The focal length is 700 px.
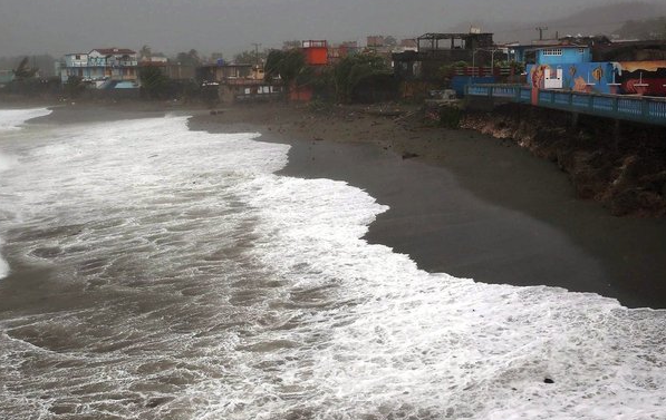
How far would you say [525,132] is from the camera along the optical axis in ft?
87.1

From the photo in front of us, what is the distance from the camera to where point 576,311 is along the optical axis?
10.6 meters

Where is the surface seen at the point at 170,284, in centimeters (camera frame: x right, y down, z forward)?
(-299, 137, 1275)

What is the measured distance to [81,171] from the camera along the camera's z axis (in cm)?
2857

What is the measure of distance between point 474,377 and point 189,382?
3578 mm

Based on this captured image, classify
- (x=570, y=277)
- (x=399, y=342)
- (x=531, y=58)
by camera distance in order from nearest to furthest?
(x=399, y=342)
(x=570, y=277)
(x=531, y=58)

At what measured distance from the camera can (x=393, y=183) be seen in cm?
2177

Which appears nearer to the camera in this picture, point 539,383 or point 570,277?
point 539,383

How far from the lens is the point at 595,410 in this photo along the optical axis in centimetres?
765

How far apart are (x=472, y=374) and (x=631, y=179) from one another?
10.2 m

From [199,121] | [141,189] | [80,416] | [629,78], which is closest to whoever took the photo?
[80,416]

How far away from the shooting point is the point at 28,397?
28.0 ft

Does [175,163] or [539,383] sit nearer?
[539,383]

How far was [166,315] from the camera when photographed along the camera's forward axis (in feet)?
36.7

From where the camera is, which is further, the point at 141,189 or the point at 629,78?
the point at 629,78

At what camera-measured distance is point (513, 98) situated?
29.7 metres

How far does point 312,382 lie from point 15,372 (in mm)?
4014

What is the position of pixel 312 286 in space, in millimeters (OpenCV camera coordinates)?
(-362, 1380, 12483)

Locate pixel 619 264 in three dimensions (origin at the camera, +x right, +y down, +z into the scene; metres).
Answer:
(5.17, 0.98, 12.60)

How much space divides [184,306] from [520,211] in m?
9.00

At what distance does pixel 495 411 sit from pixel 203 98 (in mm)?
68949

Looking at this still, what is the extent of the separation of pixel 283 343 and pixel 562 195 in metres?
10.7

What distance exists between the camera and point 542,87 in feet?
102
